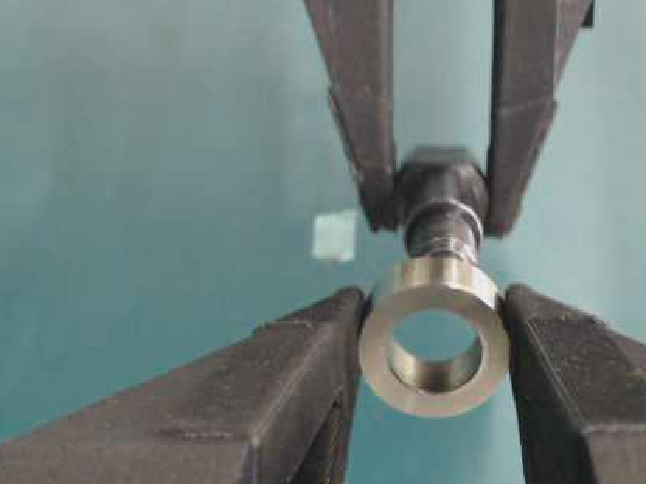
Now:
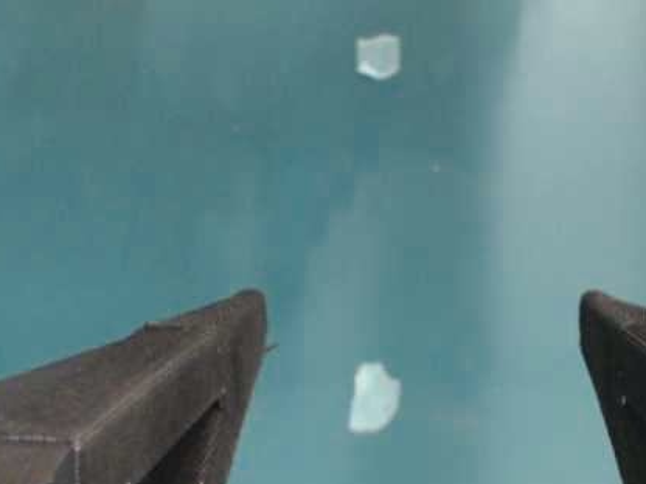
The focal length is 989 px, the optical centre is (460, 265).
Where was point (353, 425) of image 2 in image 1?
out of view
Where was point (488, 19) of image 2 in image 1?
[456, 445]
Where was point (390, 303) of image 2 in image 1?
out of view
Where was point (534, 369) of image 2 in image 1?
out of view
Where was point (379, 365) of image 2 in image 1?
out of view
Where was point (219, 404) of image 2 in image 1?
on the gripper
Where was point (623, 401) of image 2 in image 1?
on the gripper
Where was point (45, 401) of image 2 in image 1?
on the gripper
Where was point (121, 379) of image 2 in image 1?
on the gripper
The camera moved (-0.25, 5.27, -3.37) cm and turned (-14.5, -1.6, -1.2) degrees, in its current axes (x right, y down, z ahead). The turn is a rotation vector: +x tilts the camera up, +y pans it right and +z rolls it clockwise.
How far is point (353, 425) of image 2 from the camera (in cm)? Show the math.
Same point in image 1: out of view, so can't triangulate
Depth by eye ~ 25.1 cm
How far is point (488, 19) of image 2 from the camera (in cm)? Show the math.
Same point in image 1: (456, 445)
Lens distortion: small
Corrected for the turn = (456, 445) rotated by (14.5, 1.6, 1.2) degrees = (483, 193)
Disparity in y = 193 - 19 = 174 px
Pixels from centre = 193 - 265 = -72 px
Depth = (focal length * move down - pixels from centre * move ahead) / disparity = (989 * 5.27 - (-72) * (-3.37)) / 174 = (5212.03 - 242.64) / 174 = 4969.39 / 174 = 28.6 cm
